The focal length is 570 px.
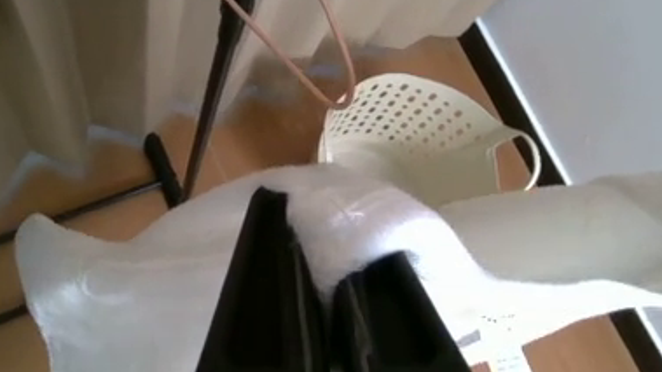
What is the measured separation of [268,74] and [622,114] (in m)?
0.827

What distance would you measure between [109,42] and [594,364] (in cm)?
139.5

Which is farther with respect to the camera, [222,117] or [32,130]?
[222,117]

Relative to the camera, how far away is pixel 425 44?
171.7 cm

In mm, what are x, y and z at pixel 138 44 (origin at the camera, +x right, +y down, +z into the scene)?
(-330, -243, 962)

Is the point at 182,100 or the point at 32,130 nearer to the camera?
the point at 32,130

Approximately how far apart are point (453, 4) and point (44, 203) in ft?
3.624

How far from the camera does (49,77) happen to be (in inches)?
34.41

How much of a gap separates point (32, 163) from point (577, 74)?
4.282 ft

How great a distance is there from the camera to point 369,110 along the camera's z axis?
4.461ft

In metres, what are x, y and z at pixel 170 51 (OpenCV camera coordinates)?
(-0.324, -0.271, 1.136)

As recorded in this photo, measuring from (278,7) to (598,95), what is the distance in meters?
0.798

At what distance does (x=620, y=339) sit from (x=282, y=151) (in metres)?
1.028

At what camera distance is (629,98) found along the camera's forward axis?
54.19 inches

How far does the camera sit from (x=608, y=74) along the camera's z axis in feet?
4.599

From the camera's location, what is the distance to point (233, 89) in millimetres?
1365

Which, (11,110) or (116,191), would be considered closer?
(11,110)

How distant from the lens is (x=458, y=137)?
1.354 m

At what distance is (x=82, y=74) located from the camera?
1.078 metres

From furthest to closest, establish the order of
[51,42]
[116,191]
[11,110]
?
1. [116,191]
2. [11,110]
3. [51,42]

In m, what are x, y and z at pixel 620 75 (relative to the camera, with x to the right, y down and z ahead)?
(0.646, -0.245, 1.379)

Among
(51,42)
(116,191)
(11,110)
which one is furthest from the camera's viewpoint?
(116,191)

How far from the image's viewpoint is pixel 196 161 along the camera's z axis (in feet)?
3.287
